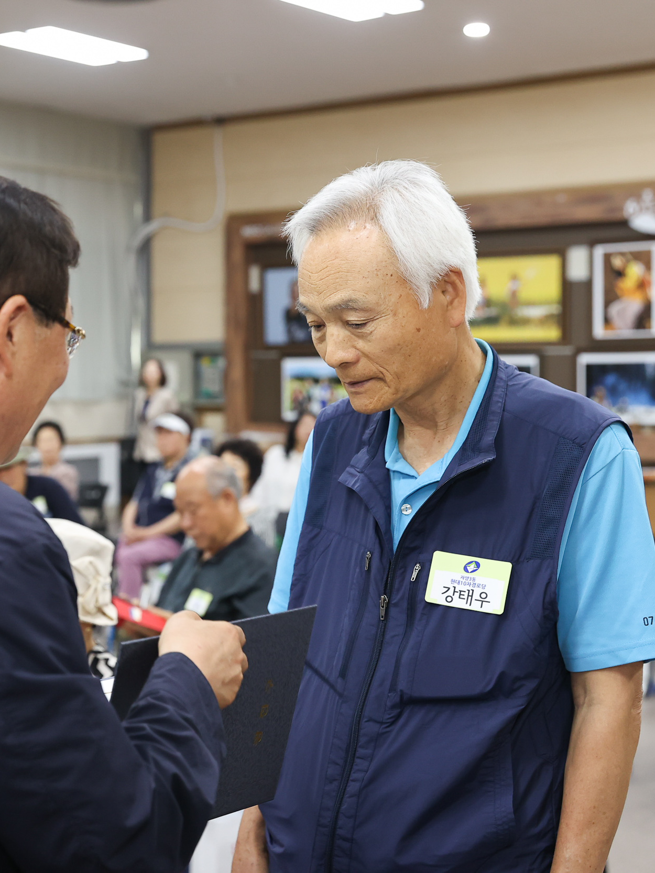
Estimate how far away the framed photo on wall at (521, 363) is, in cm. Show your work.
Edge pixels: (499, 358), (539, 358)
Physical size ≈ 33.0 cm
Apparent size = 539 − 499 = 40 px
Focal length ≈ 1130 px
Depth = focal length × physical size ÷ apparent size = 1130 × 33.0 ÷ 40 = 932.2 cm
